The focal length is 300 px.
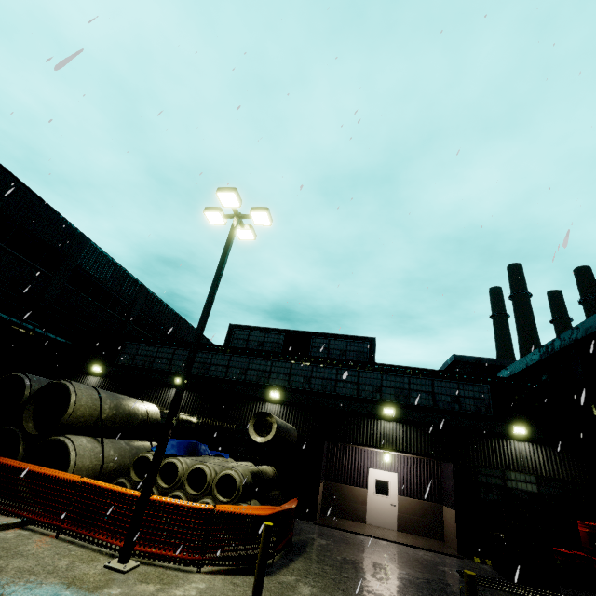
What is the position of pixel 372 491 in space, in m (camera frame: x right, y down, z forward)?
(3.93, 10.14, 15.64)

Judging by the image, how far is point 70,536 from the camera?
741cm

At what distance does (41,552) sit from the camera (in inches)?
251

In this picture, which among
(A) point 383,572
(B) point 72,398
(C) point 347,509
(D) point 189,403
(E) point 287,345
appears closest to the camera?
(A) point 383,572

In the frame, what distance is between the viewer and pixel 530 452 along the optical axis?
541 inches

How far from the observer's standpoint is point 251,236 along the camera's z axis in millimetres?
11547

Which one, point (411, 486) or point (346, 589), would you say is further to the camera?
point (411, 486)

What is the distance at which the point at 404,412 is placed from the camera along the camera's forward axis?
15.3 meters

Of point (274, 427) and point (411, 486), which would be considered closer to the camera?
point (274, 427)

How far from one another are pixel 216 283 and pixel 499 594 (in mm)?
12649

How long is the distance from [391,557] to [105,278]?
27.8 m

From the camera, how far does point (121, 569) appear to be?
614 centimetres

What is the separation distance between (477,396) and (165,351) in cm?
1833

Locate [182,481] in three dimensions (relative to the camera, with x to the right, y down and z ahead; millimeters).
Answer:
(-4015, 6370, 10320)

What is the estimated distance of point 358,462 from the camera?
1633 centimetres

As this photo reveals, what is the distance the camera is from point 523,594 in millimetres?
8859

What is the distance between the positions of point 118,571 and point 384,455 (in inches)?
532

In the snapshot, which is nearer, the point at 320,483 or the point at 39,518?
the point at 39,518

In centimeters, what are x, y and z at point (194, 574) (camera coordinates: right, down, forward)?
(-232, 617, 666)

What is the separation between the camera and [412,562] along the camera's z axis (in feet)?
34.0

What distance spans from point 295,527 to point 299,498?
208 centimetres

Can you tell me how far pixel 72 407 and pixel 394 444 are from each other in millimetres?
13865

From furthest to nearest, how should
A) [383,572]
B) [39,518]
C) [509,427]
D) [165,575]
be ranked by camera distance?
[509,427] → [383,572] → [39,518] → [165,575]
